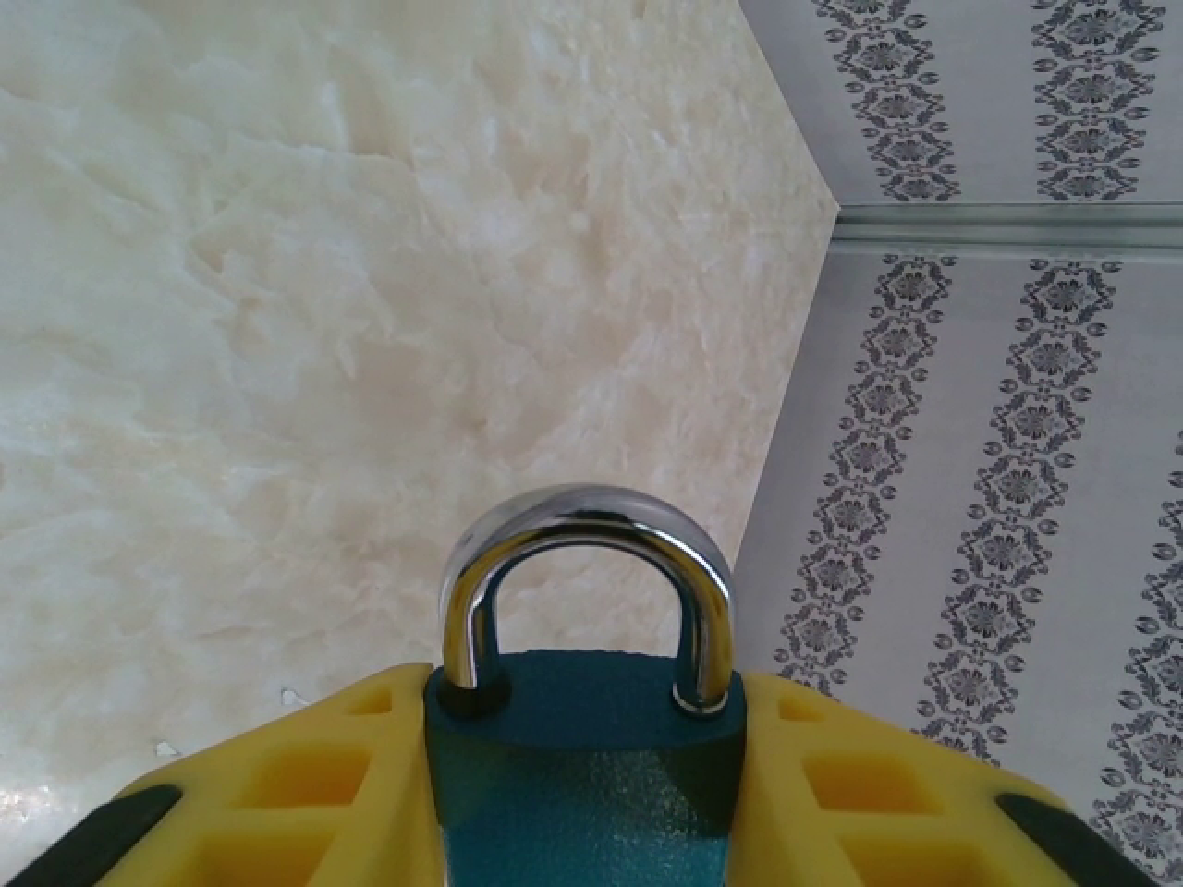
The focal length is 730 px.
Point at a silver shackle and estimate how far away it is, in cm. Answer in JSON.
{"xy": [548, 518], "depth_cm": 7.8}
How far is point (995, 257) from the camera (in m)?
0.693
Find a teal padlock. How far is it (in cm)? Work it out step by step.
Pixel: (588, 765)
Edges: (427, 686), (742, 686)
Size in the image = 742 - 427 = 315 px
Physical size ~ 3.7 cm
Depth = focal length * physical size / size in the image = 730 * 3.7 / 315 = 8.6 cm
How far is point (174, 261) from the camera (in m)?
0.245
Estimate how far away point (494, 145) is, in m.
0.348
